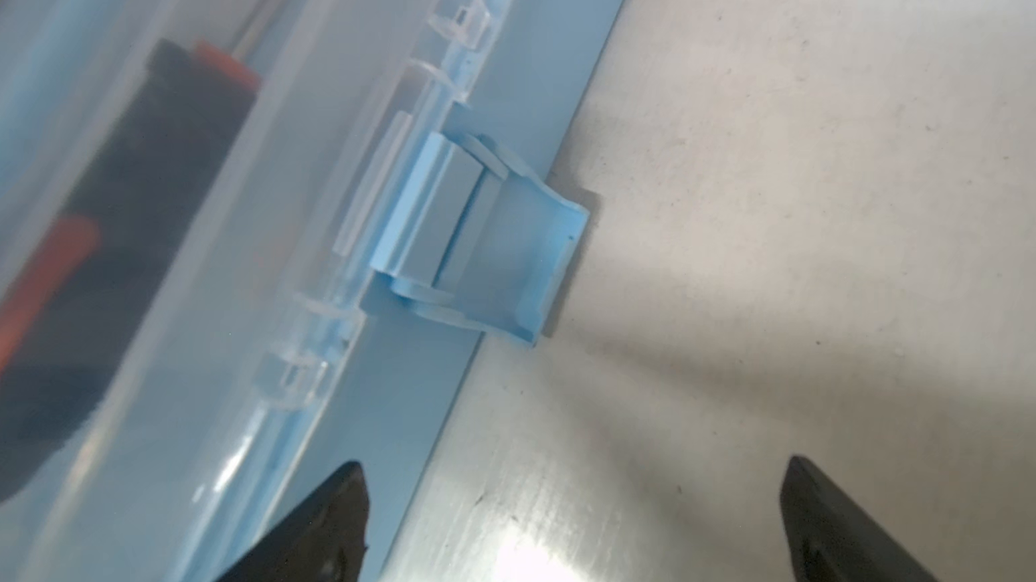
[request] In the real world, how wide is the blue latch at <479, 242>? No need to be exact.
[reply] 5 cm
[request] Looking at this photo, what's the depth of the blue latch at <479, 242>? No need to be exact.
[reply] 13 cm
